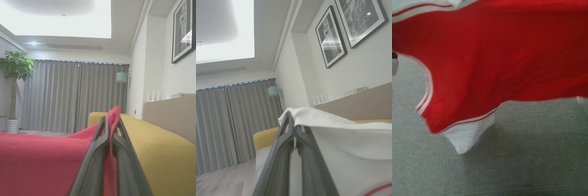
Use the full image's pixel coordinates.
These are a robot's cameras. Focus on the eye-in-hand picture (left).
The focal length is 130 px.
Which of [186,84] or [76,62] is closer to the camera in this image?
[186,84]

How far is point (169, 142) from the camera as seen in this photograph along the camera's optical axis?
1.758 feet

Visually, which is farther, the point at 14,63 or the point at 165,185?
the point at 14,63

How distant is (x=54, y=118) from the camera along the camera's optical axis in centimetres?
398.6

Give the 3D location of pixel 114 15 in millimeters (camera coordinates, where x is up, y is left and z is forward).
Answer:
(1457, -305, 2458)

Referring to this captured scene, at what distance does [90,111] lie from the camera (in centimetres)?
392.2

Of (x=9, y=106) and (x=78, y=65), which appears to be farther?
(x=78, y=65)

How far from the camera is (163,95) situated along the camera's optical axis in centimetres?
175.9

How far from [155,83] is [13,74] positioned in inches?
127.61

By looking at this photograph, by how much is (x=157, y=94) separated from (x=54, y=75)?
319.3cm

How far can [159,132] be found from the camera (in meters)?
0.640

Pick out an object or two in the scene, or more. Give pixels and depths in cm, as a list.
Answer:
- mustard-yellow upholstered sofa (164, 152): 50.8 cm

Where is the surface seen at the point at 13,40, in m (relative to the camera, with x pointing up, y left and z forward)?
(1.447, 2.122, 3.648)

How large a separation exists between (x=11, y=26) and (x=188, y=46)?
352.1cm

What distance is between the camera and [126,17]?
7.990ft

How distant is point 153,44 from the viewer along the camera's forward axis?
6.271 ft

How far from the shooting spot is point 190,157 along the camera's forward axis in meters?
0.489

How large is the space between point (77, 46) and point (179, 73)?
10.076ft
